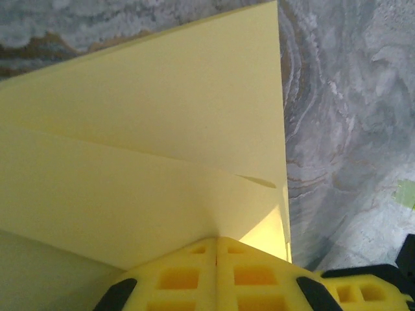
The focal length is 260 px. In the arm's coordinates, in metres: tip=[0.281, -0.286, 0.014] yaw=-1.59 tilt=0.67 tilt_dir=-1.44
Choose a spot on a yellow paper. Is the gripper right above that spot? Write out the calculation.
Yellow paper: at (163, 130)
Spot straight below the gripper: (214, 251)
Error right in the image ≈ -0.018 m
Error up in the image ≈ 0.049 m
Image right, in the arm's axes = (cos(yaw), sin(yaw)) = (cos(-1.59), sin(-1.59)) = (-0.019, -1.000)
Image up, in the arm's axes = (-sin(yaw), cos(yaw)) = (1.000, -0.019)
Move = error right × image right + error up × image up = -0.018 × (-0.019, -1.000) + 0.049 × (1.000, -0.019) = (0.049, 0.017) m
Target = tip + move = (0.281, -0.286) + (0.049, 0.017) = (0.330, -0.269) m
Distance to move = √(0.049² + 0.017²) = 0.052 m
Lined up (within 0.02 m)? 0.052 ≥ 0.02, so no
